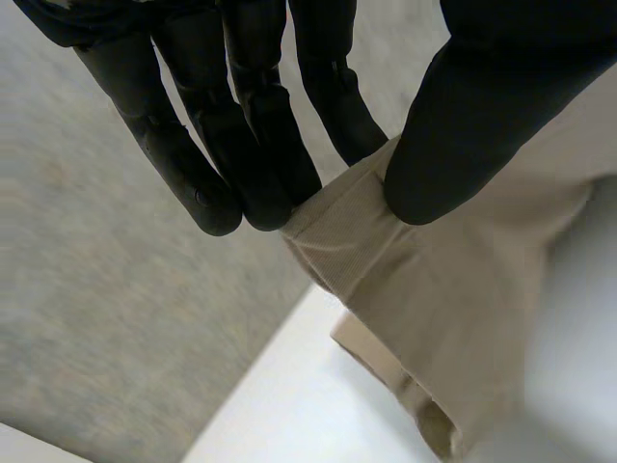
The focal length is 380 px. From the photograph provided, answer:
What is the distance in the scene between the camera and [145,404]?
592mm

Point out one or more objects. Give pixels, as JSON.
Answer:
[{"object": "cloth", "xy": [443, 299]}]

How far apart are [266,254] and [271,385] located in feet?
0.673

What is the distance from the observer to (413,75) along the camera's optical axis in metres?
0.686

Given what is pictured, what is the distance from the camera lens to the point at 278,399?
1.710 feet

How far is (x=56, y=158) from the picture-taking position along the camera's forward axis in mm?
514

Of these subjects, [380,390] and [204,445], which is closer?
[380,390]

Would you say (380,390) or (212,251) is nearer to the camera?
(380,390)

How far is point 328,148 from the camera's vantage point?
64.8 cm

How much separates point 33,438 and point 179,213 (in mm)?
382

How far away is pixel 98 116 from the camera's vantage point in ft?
1.725

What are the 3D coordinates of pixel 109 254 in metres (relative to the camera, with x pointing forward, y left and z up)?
(0.550, 0.292, -0.028)

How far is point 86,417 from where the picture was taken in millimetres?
564

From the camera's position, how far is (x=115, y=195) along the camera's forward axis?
0.544 m

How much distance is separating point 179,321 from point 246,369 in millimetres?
142

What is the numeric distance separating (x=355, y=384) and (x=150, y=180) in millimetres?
402

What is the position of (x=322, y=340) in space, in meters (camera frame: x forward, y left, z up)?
(0.536, -0.018, -0.151)
